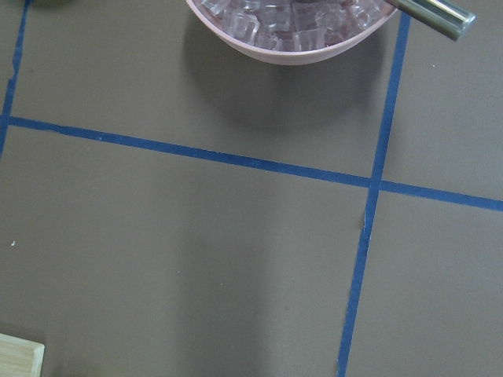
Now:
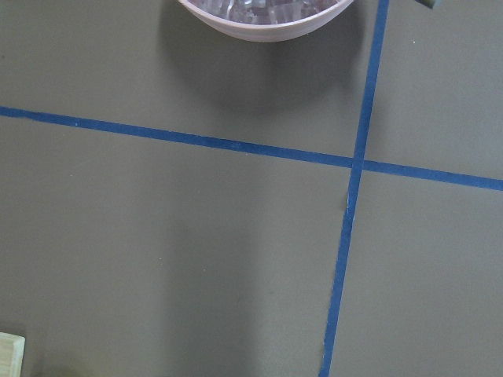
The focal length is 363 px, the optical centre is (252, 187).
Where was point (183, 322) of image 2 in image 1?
[199, 335]
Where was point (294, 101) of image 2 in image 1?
[313, 121]
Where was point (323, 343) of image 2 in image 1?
[337, 360]
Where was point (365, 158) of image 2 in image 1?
[382, 178]
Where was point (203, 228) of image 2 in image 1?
[221, 243]
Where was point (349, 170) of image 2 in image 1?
[366, 189]
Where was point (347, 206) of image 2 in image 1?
[364, 225]
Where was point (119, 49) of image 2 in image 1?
[143, 66]
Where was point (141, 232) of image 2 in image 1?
[160, 245]
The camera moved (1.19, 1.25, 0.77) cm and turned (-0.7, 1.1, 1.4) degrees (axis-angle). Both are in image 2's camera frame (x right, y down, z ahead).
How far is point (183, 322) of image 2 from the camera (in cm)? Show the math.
Match in image 1: (199, 335)
Lens distortion: small
Corrected for the turn = (199, 335) rotated by (0.7, -1.1, -1.4) degrees = (196, 332)
Parallax in x = 196 - 183 = 13 px
Pixels from centre = 196 - 252 = -56 px
Depth = (focal length × move right - pixels from centre × move ahead) / parallax = (363 × 1.19 - (-56) × 0.77) / 13 = (431.97 - (-43.12)) / 13 = 475.09 / 13 = 36.5 cm
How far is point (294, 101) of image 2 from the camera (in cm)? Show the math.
Match in image 1: (313, 121)
Lens distortion: small
Corrected for the turn = (313, 121) rotated by (0.7, -1.1, -1.4) degrees = (304, 115)
Parallax in y = 115 - 101 = 14 px
Pixels from centre = 115 - 187 = -72 px
Depth = (focal length × move down - pixels from centre × move ahead) / parallax = (363 × 1.25 - (-72) × 0.77) / 14 = (453.75 - (-55.44)) / 14 = 509.19 / 14 = 36.4 cm
